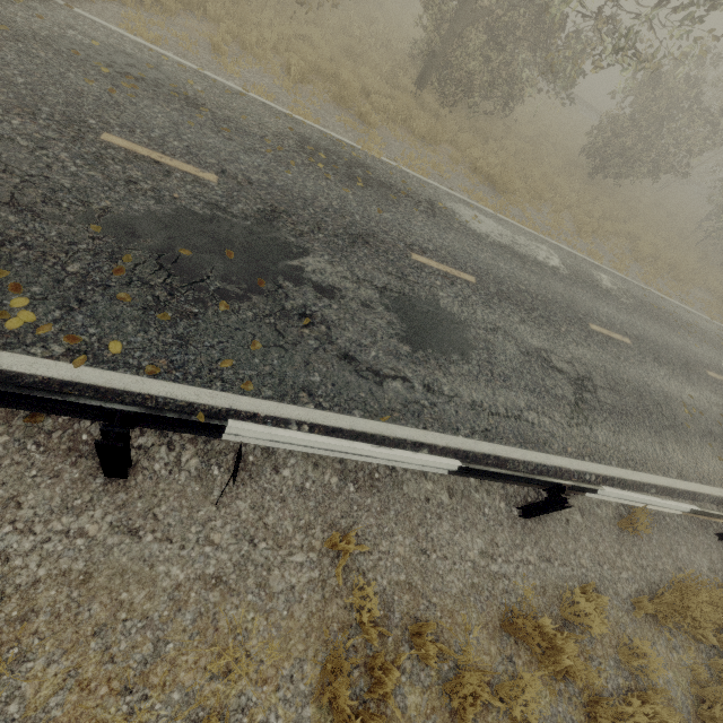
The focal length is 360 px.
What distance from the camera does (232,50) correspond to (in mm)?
8852

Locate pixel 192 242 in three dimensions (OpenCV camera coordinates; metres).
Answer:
(-2.24, -1.58, 4.79)

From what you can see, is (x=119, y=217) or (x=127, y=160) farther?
(x=127, y=160)

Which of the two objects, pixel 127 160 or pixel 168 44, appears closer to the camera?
pixel 127 160

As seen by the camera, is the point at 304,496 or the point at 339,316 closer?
the point at 304,496

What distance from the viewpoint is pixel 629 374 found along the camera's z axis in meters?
8.27

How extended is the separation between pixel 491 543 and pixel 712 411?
859 centimetres

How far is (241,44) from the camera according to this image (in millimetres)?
9031

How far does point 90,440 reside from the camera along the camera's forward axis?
11.0 ft

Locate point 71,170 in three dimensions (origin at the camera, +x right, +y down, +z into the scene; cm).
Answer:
(-365, -241, 455)

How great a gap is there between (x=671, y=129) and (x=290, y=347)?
19788 millimetres

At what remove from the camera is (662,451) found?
7273mm

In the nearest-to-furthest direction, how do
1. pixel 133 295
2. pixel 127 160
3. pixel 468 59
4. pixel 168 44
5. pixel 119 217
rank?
pixel 133 295, pixel 119 217, pixel 127 160, pixel 168 44, pixel 468 59

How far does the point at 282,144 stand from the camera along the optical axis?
7102 millimetres

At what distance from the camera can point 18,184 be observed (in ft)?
13.6

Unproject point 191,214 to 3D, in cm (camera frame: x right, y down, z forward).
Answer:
(-237, -205, 504)

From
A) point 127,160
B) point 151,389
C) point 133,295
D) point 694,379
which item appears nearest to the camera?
point 151,389

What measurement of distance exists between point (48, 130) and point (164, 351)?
3.58m

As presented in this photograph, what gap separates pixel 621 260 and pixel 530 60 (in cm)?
811

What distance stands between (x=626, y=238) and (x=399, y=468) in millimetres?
17354

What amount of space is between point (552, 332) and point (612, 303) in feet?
13.0

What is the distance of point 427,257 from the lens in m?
7.12

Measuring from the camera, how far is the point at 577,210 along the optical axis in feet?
46.0
